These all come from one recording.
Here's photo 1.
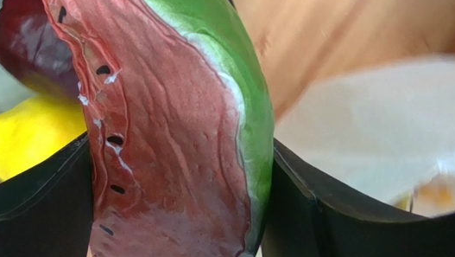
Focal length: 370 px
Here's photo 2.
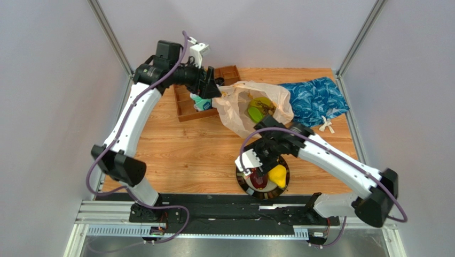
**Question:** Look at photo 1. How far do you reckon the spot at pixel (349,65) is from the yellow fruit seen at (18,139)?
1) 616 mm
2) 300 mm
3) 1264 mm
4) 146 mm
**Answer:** 2) 300 mm

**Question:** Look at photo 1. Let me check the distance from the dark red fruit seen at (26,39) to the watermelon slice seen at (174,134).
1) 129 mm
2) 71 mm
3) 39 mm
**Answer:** 1) 129 mm

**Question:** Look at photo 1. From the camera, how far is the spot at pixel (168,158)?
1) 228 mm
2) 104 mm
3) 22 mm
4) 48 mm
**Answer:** 2) 104 mm

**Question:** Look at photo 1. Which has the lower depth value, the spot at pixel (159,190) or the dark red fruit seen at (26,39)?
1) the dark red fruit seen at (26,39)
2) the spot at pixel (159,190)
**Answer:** 2) the spot at pixel (159,190)

